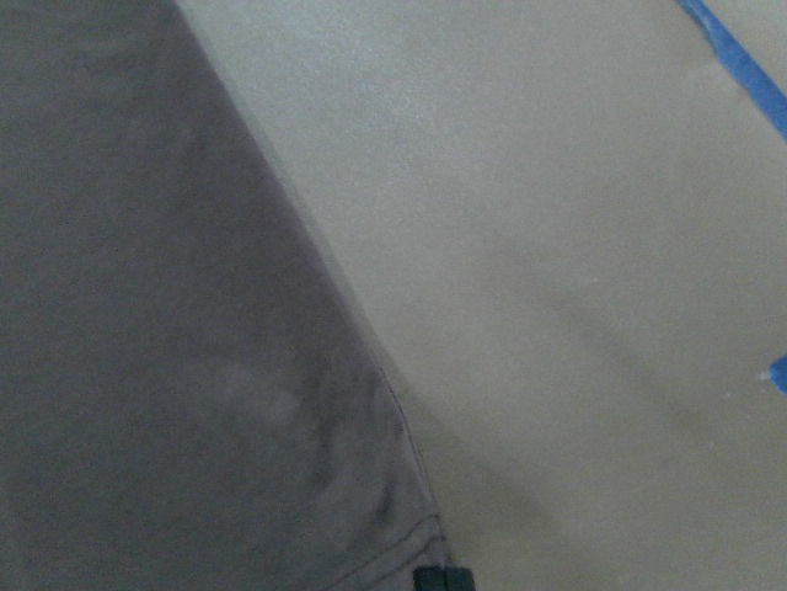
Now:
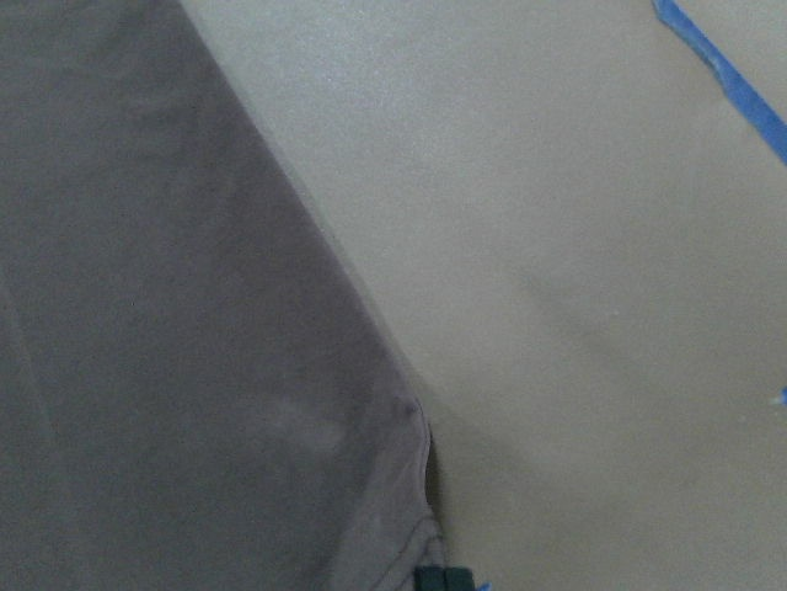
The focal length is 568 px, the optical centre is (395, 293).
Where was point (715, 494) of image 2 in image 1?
[695, 474]
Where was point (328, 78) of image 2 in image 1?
[297, 25]
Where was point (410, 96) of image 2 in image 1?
[383, 47]
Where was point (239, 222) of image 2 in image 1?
[194, 174]
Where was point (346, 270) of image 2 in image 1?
[308, 228]
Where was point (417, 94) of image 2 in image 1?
[391, 45]
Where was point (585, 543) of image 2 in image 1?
[555, 524]
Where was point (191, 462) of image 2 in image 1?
[131, 430]
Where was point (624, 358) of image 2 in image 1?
[602, 328]
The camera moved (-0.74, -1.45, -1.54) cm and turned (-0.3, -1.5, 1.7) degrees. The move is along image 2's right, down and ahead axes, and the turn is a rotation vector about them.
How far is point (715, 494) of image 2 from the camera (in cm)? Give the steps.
Match in image 1: (695, 474)
Lens distortion: small
Without the rotation = (695, 474) rotated by (0.3, 1.5, -1.7) degrees = (719, 464)
Parallax in y = 464 - 494 = -30 px
Pixels from centre = 464 - 293 = 171 px
Depth = (focal length · move down - pixels from centre · move ahead) / parallax = (568 · (-1.45) - 171 · (-1.54)) / (-30) = (-823.6 - (-263.34)) / (-30) = -560.26 / (-30) = 18.7 cm
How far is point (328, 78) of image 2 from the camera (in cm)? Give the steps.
Match in image 1: (297, 25)
Lens distortion: small
Without the rotation = (297, 25) rotated by (0.3, 1.5, -1.7) degrees = (304, 25)
Parallax in y = 25 - 78 = -53 px
Pixels from centre = 25 - 293 = -268 px
Depth = (focal length · move down - pixels from centre · move ahead) / parallax = (568 · (-1.45) - (-268) · (-1.54)) / (-53) = (-823.6 - 412.72) / (-53) = -1236.32 / (-53) = 23.3 cm
